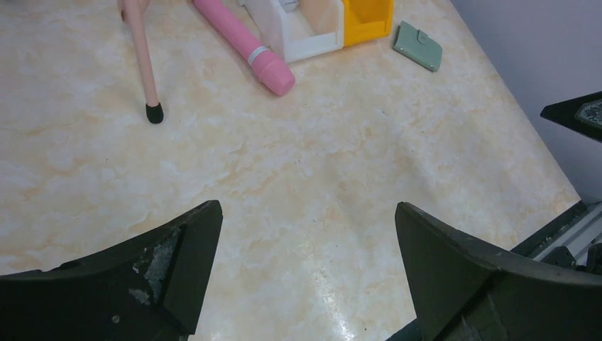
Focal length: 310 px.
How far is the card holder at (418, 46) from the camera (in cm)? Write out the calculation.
Real size ~ 11.2 cm
Edges: (395, 33), (441, 59)
Size in pixels = sqrt((441 - 395)**2 + (59 - 33)**2) = 53 px
Depth = focal length * real size / size in pixels = 310 * 11.2 / 53 = 65.5 cm
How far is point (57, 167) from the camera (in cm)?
34.0
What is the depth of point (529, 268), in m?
0.071
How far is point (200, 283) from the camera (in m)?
0.122
